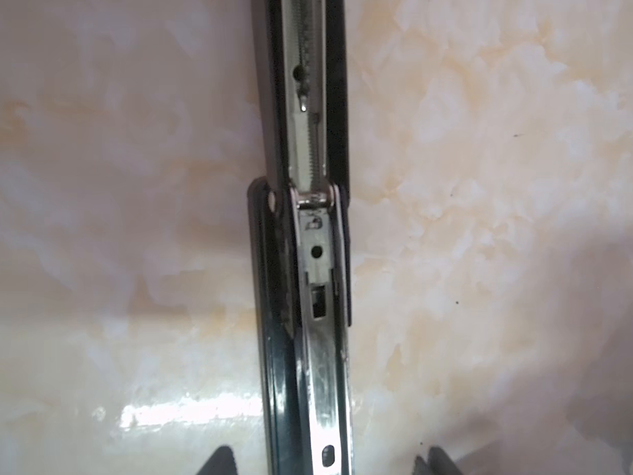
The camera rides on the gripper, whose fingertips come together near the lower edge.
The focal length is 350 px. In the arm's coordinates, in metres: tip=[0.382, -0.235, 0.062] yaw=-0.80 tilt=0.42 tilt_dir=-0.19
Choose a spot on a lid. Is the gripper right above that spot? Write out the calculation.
Lid: pixel (305, 69)
Going straight down, the gripper lands at: (296, 407)
Error right in the image ~ 0.005 m
Error up in the image ~ 0.100 m
Image right, in the arm's axes = (cos(yaw), sin(yaw)) = (cos(-0.80), sin(-0.80)) = (0.697, -0.717)
Image up, in the arm's axes = (-sin(yaw), cos(yaw)) = (0.717, 0.697)
Move = error right * image right + error up * image up = 0.005 * (0.697, -0.717) + 0.100 * (0.717, 0.697) = (0.075, 0.066) m
Target = tip + move = (0.382, -0.235) + (0.075, 0.066) = (0.457, -0.169) m
Distance to move = sqrt(0.075**2 + 0.066**2) = 0.100 m
Lined up (within 0.02 m)? 0.100 >= 0.02, so no
